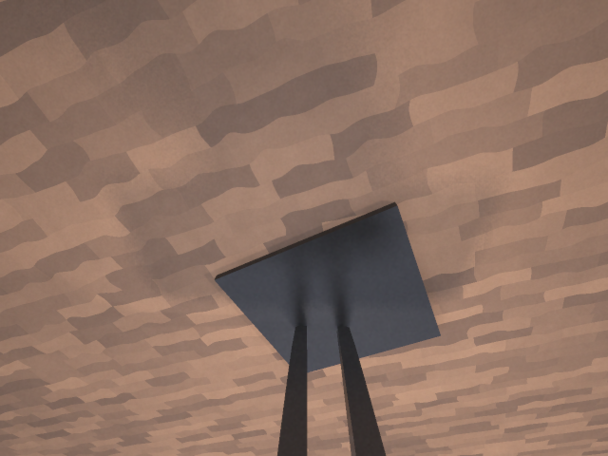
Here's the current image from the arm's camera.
What is the depth value of the tile at (338, 290) in centimeters? -> The z-distance from the camera to the tile at (338, 290) is 12.8 centimetres.
Which has the larger distance to the camera, the surface at (585, 277) or the surface at (177, 124)? -> Between the surface at (177, 124) and the surface at (585, 277), the one that lies farther from the camera is the surface at (585, 277).
If I drew a straight line from the tile at (338, 290) to the surface at (48, 441), how long would it be in centimeters? -> The tile at (338, 290) and the surface at (48, 441) are 31.3 centimetres apart.
Report the depth value at the surface at (48, 441). I need it in centimeters. -> From the look of it, the surface at (48, 441) is 22.8 centimetres from the camera.
